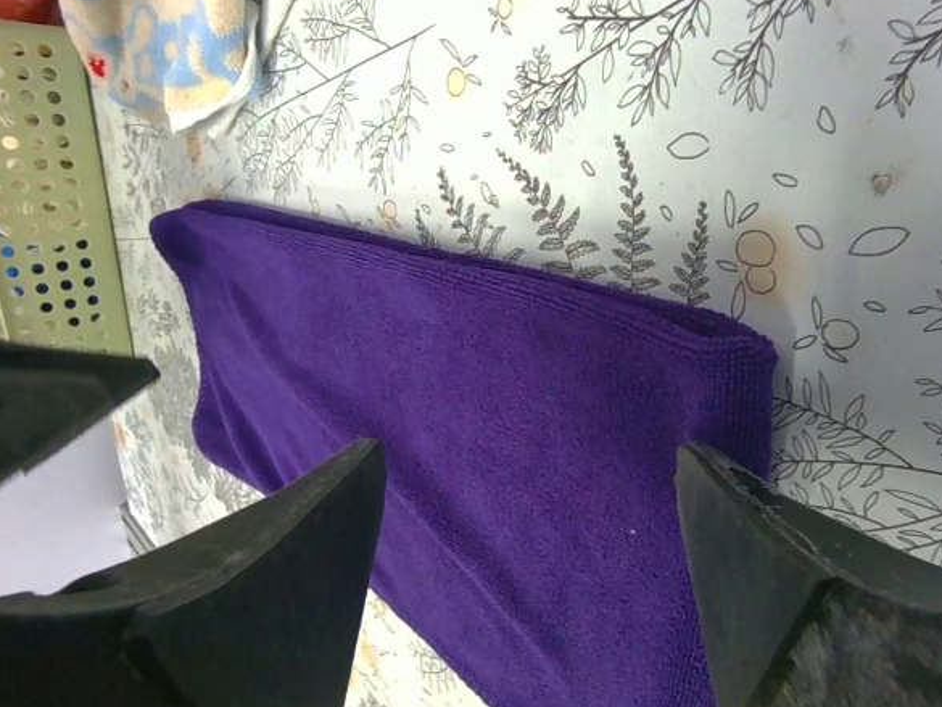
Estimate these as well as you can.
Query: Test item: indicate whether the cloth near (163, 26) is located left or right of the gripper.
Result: left
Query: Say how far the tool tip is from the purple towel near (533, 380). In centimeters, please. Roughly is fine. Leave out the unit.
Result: 5
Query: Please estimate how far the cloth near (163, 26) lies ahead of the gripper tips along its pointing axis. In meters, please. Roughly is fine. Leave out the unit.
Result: 0.26
